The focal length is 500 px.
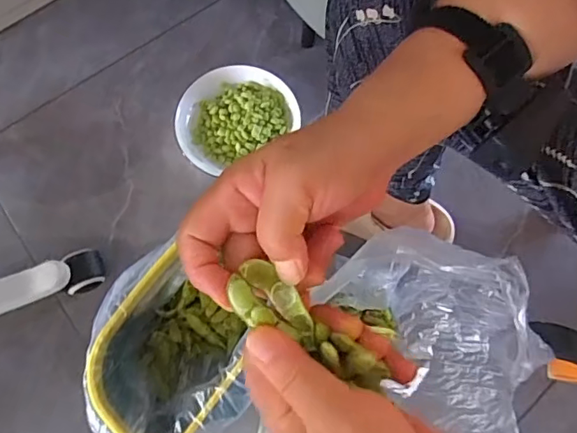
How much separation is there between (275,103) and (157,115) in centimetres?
18.9

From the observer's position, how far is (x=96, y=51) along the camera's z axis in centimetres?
80.2

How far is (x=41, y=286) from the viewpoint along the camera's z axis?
2.025 ft

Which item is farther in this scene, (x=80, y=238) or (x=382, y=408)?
(x=80, y=238)

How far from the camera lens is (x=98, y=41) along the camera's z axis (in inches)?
31.70

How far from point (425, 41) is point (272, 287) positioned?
6.46 inches

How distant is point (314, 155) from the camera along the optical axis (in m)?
0.240

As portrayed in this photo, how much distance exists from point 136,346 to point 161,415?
3.09 inches

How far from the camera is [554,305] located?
0.761 meters

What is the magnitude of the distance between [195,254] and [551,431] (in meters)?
0.618

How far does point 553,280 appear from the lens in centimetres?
75.8

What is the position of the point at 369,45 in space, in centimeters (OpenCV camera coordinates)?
(6.0, -13.0, 36.2)

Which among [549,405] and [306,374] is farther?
[549,405]

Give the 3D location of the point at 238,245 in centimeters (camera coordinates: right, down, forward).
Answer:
(-2.6, 1.3, 25.9)

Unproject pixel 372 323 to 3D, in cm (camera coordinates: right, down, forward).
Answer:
(10.6, 13.1, 68.4)

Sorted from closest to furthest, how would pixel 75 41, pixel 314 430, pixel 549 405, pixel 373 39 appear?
pixel 314 430 < pixel 373 39 < pixel 549 405 < pixel 75 41

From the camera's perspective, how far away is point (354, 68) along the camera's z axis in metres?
0.384

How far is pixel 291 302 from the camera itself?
25.7 centimetres

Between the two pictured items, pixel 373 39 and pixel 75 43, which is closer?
pixel 373 39

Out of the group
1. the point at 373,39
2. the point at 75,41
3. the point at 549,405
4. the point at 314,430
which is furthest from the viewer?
the point at 75,41

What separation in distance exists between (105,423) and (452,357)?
37.0 centimetres

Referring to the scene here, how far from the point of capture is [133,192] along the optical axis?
2.454ft

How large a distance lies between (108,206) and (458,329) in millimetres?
496
